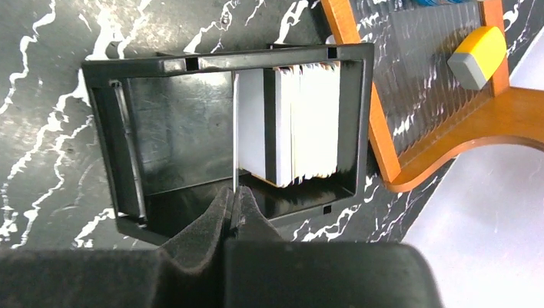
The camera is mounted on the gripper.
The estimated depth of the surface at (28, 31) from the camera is 19.8 centimeters.
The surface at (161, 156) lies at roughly 25.9 centimeters from the camera.
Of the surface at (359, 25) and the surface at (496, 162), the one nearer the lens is the surface at (359, 25).
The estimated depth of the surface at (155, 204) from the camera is 25.1 centimeters.
